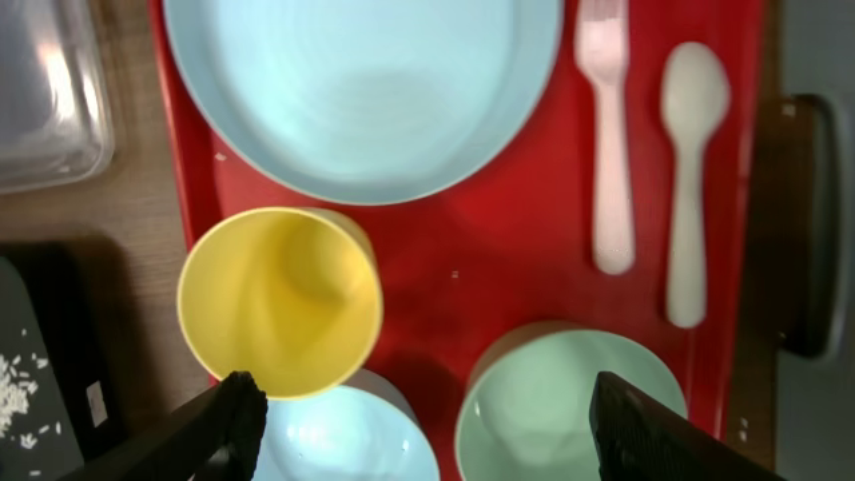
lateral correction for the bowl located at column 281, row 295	Left.
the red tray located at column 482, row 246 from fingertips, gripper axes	3.1 centimeters to the right, 3.8 centimeters down, 14.9 centimeters forward.
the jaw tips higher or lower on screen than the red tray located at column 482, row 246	Lower.
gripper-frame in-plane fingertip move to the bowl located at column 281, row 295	7.7 centimeters to the left, 5.4 centimeters down.
